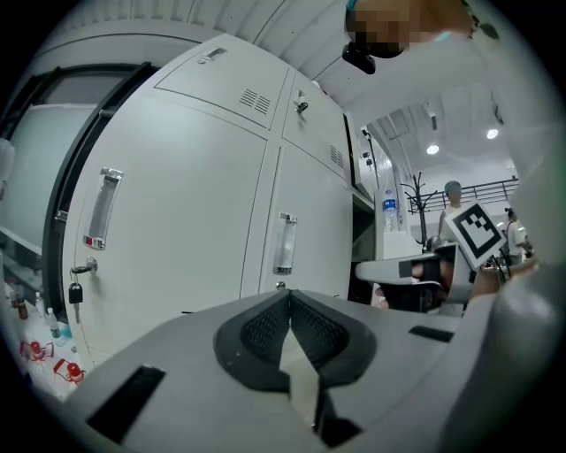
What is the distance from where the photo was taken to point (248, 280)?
0.652ft

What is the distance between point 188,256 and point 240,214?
9.5 centimetres

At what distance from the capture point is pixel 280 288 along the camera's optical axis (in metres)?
0.23

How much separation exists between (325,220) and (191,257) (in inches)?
11.00

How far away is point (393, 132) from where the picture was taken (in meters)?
3.19

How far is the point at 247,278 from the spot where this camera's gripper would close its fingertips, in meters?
0.11

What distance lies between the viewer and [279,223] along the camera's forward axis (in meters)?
0.24

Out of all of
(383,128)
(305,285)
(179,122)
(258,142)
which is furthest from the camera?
(383,128)

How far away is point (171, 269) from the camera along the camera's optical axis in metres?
0.14

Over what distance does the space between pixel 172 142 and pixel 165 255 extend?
0.539 feet

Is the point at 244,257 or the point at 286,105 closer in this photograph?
the point at 244,257

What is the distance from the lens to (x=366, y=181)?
452mm

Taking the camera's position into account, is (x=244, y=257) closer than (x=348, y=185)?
Yes

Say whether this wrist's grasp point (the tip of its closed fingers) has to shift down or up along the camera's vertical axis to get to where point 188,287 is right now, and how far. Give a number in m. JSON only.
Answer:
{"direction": "down", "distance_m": 0.030}

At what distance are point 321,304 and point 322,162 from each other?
353 millimetres

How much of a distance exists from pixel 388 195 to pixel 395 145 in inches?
215.60

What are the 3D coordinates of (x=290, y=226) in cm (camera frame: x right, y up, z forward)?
(1.3, -0.2, 25.4)

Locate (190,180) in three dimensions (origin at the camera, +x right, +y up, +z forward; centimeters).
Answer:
(-13.2, 6.4, 16.2)

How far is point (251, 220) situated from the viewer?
211 mm

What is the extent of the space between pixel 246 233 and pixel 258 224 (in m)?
0.03

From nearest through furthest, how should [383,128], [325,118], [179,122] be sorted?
1. [179,122]
2. [325,118]
3. [383,128]

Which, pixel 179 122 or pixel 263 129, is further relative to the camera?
pixel 263 129

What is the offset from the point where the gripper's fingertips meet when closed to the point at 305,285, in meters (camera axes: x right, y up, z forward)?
(0.037, -0.071, 0.152)

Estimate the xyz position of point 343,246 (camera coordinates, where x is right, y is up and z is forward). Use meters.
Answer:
(0.166, -0.058, 0.352)

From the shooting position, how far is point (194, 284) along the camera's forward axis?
153 mm

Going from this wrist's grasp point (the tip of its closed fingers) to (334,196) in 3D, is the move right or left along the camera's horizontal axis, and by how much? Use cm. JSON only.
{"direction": "right", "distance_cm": 13.1}

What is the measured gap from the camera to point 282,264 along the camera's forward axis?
23.6 cm
